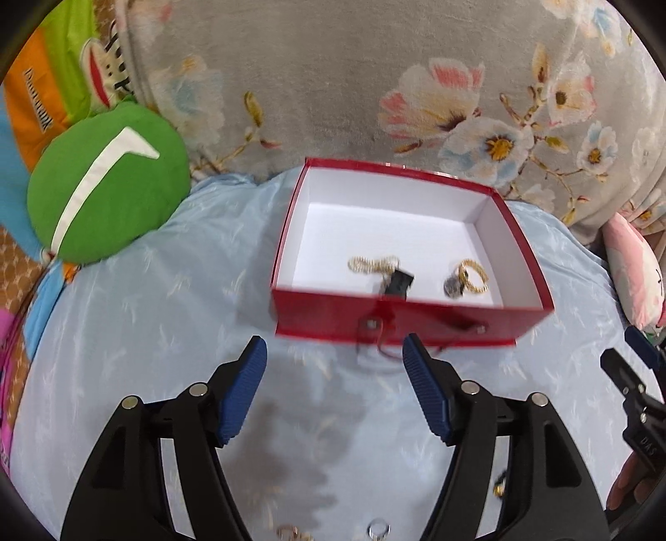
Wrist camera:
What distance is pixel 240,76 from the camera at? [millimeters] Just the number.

310

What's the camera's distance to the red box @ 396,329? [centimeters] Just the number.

25.3

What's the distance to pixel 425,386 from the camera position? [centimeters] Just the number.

8.5

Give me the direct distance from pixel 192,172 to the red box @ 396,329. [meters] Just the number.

0.507

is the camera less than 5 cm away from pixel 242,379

no

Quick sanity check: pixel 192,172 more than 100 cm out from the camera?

no

